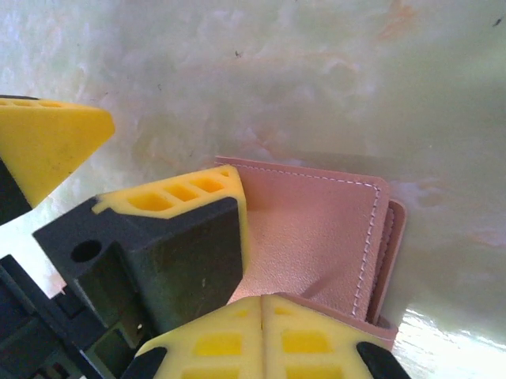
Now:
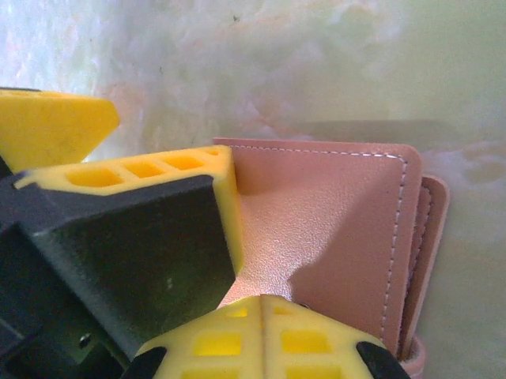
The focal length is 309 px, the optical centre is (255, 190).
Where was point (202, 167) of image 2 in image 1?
[224, 190]
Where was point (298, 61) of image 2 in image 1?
[293, 100]
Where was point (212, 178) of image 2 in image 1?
[235, 200]
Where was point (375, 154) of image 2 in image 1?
[356, 182]
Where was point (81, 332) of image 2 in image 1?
[138, 322]
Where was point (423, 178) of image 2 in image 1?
[389, 202]
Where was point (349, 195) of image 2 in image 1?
[334, 212]
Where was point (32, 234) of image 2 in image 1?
[130, 251]
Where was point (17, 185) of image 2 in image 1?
[96, 210]
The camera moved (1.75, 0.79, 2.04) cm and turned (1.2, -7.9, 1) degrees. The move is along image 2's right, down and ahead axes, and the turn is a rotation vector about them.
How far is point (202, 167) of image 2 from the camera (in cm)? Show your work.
Match in image 1: (224, 190)
Lens distortion: small
Corrected for the turn = (224, 190) rotated by (-1.2, 7.9, -1) degrees = (267, 197)
Parallax in x = 267 - 202 = 65 px
Pixels from centre = 267 - 255 = 12 px
Depth = (focal length * move right - pixels from centre * move ahead) / parallax = (309 * 1.75 - 12 * 2.04) / 65 = (540.75 - 24.48) / 65 = 516.27 / 65 = 7.9 cm
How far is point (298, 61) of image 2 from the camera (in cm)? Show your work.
Match in image 1: (293, 100)
Lens distortion: small
Corrected for the turn = (293, 100) rotated by (-1.2, 7.9, -1) degrees = (335, 104)
Parallax in y = 104 - 61 = 43 px
Pixels from centre = 104 - 190 = -86 px
Depth = (focal length * move down - pixels from centre * move ahead) / parallax = (309 * 0.79 - (-86) * 2.04) / 43 = (244.11 - (-175.44)) / 43 = 419.55 / 43 = 9.8 cm
